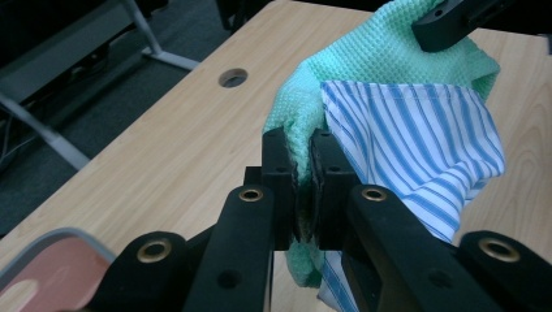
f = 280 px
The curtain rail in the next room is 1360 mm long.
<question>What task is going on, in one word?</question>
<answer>Folding</answer>
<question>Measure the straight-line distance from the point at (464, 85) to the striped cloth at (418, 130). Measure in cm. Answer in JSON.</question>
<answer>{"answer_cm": 5.7}</answer>
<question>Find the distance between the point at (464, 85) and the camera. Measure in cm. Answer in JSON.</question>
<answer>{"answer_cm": 15.8}</answer>
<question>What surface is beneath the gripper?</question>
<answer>A light wooden table</answer>
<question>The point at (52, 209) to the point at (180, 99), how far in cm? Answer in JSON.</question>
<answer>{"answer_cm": 23.1}</answer>
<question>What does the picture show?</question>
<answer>A black robot gripper holds fabric, part green and textured and part blue-and-white striped, above a light wooden table, with a pink and grey object at the lower left.</answer>
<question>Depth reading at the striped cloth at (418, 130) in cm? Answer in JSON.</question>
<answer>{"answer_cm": 12.9}</answer>
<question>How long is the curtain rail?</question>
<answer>1360 mm</answer>
